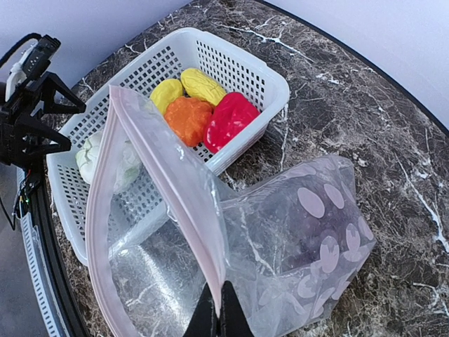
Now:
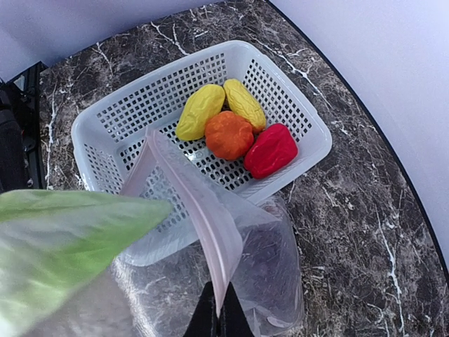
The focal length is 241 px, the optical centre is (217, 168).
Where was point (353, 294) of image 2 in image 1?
[391, 274]
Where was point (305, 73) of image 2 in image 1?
[277, 38]
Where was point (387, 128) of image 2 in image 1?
[386, 64]
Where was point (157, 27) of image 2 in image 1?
[130, 46]
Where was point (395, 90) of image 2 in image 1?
[375, 17]
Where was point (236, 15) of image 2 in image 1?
[200, 11]
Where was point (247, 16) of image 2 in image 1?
[211, 8]
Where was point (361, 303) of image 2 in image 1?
[404, 284]
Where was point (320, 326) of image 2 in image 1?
[351, 323]
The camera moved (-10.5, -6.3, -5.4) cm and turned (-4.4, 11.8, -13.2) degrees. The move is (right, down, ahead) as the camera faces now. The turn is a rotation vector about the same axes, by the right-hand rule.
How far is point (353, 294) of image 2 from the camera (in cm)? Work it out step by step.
Match in image 1: (391, 274)
Lens distortion: too large to triangulate
Estimated depth ≈ 34.6 cm
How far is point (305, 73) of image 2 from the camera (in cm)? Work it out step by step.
Match in image 1: (277, 38)
Lens distortion: too large to triangulate
Estimated depth ≈ 50.5 cm
